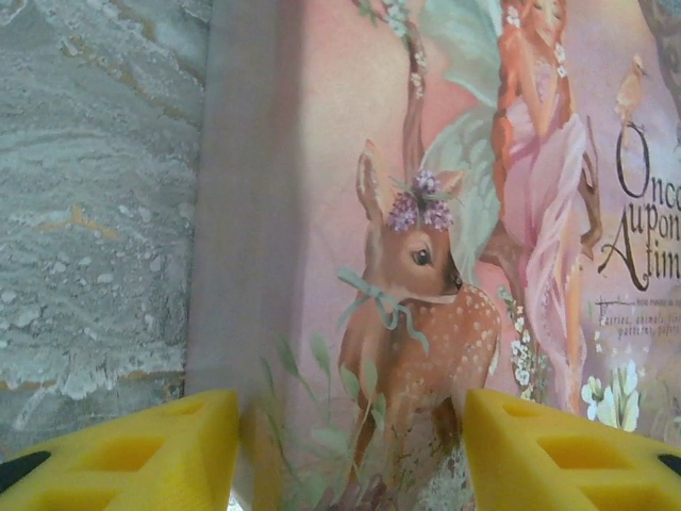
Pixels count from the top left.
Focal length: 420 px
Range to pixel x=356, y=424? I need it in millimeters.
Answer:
I'd estimate 84 mm.
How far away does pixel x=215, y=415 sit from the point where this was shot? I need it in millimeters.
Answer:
79 mm.
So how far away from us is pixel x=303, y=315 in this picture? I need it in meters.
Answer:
Estimated at 0.08 m.
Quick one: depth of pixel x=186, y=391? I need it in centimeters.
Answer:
Maybe 14 cm.
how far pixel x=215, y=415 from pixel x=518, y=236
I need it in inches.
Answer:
3 in or so.
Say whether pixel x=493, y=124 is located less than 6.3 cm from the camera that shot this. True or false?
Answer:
False
